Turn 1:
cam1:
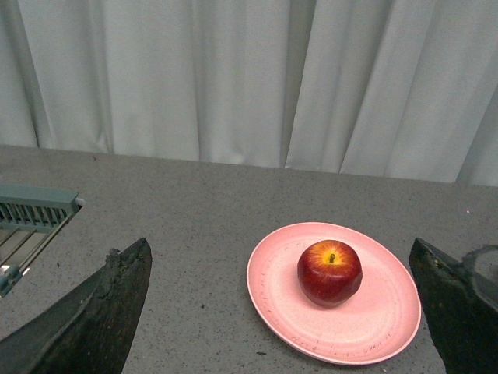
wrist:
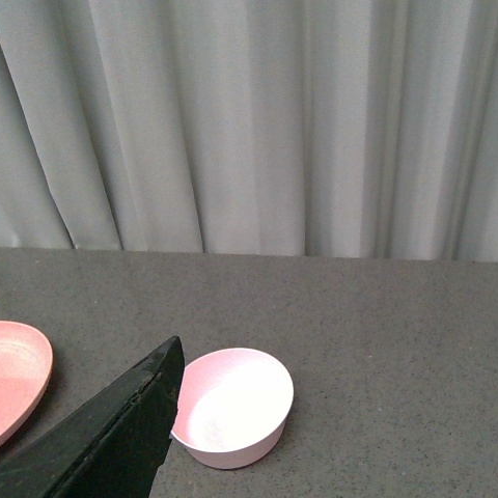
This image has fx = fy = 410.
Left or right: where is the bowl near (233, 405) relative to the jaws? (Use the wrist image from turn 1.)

Left!

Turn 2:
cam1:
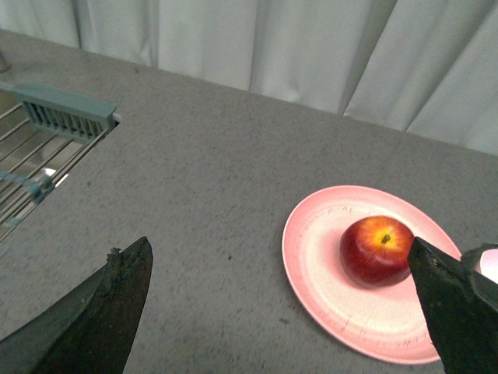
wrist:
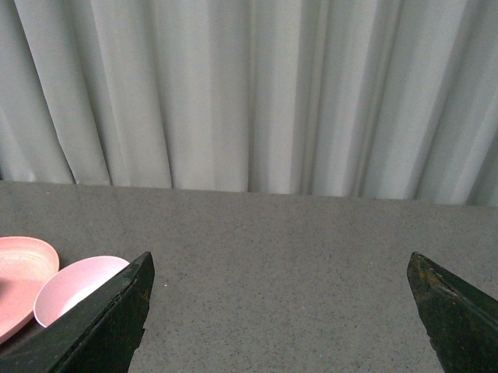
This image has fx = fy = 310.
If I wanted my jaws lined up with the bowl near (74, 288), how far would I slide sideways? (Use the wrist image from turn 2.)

Something like 0.255 m left.

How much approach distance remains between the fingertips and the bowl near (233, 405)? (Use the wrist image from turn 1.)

0.225 m ahead.

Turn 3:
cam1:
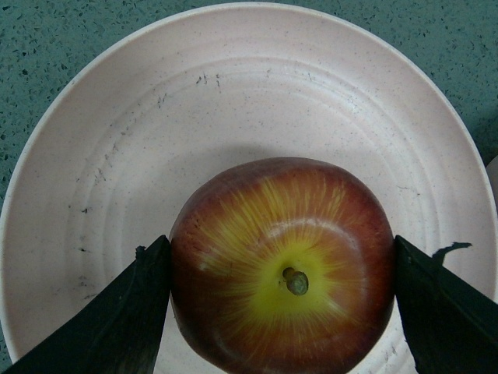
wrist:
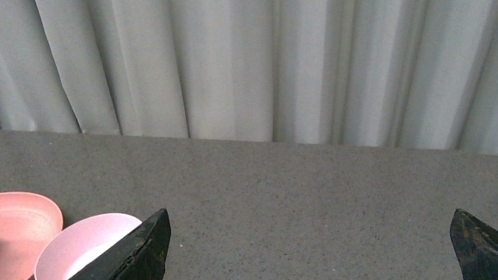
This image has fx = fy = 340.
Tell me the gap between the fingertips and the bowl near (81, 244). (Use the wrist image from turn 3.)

0.432 m.

